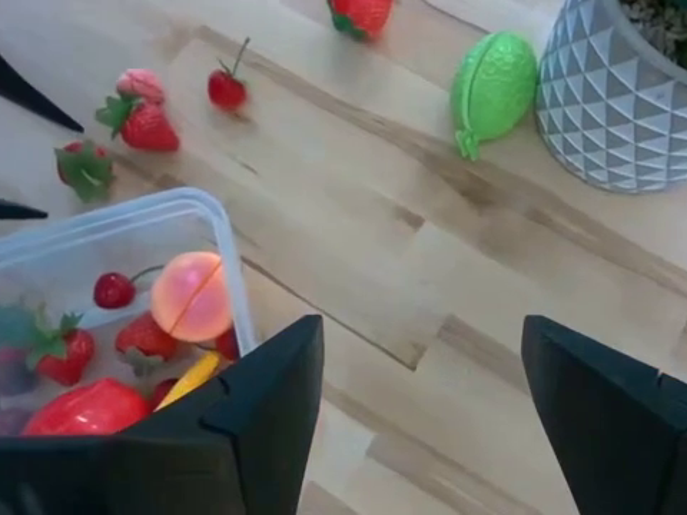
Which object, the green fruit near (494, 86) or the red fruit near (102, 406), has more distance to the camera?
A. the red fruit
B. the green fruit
B.
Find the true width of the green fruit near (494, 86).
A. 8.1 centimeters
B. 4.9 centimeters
B.
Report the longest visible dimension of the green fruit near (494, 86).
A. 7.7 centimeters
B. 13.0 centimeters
A.
